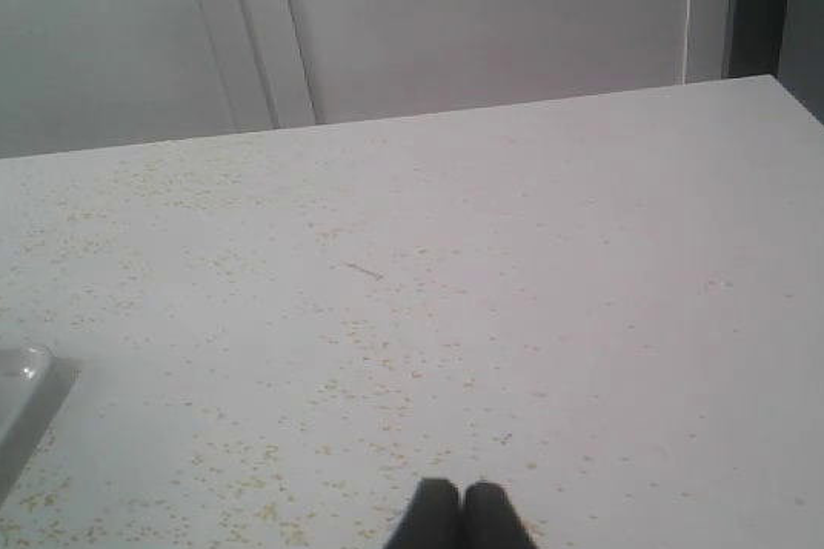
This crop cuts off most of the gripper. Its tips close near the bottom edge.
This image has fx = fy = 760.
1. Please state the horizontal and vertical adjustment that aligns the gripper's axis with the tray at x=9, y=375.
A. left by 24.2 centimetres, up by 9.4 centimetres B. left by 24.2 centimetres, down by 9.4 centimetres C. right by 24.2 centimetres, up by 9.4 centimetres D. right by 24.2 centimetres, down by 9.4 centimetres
B
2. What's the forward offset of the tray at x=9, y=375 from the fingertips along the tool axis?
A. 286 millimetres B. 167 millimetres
A
